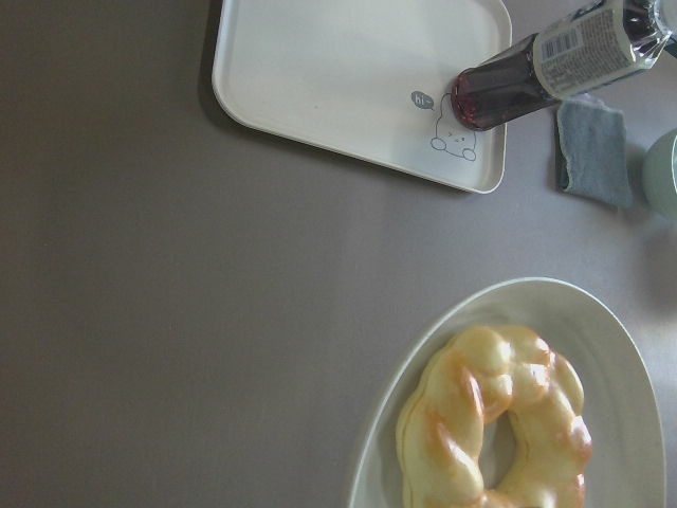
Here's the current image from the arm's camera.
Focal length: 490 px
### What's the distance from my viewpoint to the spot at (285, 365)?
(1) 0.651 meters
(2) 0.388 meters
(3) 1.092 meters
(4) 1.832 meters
(2) 0.388 meters

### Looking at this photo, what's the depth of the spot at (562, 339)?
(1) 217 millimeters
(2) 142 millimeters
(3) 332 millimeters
(1) 217 millimeters

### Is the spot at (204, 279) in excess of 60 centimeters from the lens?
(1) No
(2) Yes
(1) No

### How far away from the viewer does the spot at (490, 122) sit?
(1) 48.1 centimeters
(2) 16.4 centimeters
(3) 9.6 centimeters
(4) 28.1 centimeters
(1) 48.1 centimeters

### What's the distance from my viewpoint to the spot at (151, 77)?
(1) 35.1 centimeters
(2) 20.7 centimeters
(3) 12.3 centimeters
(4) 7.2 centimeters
(1) 35.1 centimeters

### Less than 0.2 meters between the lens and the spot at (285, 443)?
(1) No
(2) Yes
(1) No

